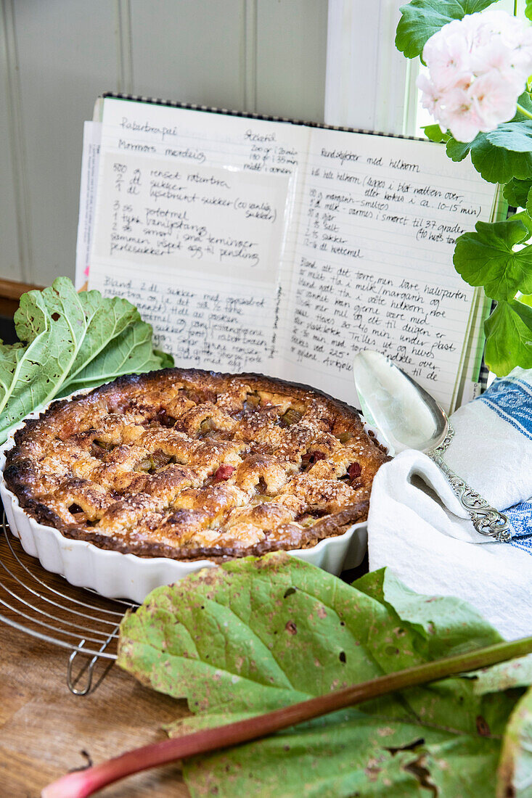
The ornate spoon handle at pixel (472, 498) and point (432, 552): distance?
0.08 meters.
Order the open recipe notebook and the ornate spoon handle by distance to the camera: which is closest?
The ornate spoon handle.
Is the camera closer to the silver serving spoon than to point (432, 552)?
No.
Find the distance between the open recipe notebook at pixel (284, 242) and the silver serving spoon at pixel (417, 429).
0.20 meters.
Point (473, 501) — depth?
0.74 meters.
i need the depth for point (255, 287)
0.92 meters.
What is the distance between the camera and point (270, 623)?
0.63 meters.
